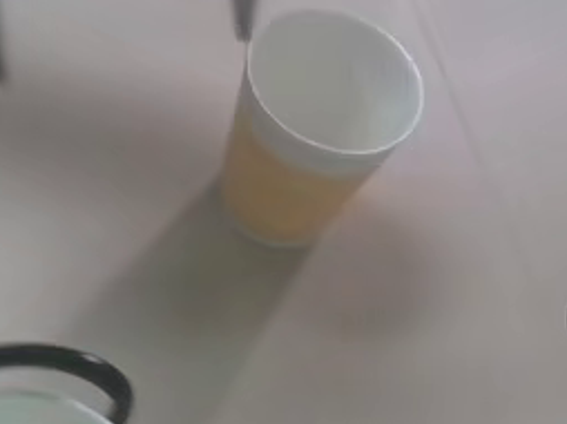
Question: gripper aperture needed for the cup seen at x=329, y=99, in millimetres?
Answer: 65 millimetres

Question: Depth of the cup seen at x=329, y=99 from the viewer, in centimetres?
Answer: 37.0 centimetres

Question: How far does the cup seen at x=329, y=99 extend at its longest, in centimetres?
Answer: 9.6 centimetres

